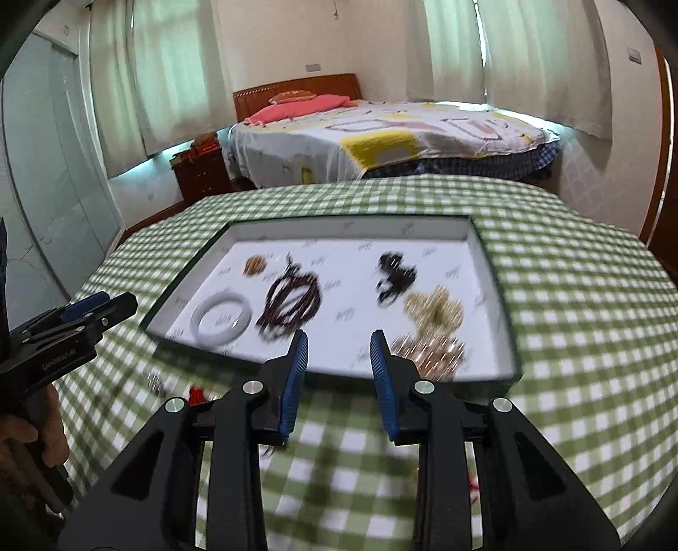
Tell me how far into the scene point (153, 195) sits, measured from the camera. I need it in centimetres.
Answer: Somewhere near 200.4 centimetres.
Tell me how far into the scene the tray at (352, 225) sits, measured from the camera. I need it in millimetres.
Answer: Around 323 millimetres.
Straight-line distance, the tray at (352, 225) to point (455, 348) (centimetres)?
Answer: Around 19.8 centimetres.
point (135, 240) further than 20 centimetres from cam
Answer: yes
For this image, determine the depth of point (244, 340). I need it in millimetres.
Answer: That's 226 millimetres.
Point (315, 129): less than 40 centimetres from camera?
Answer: no
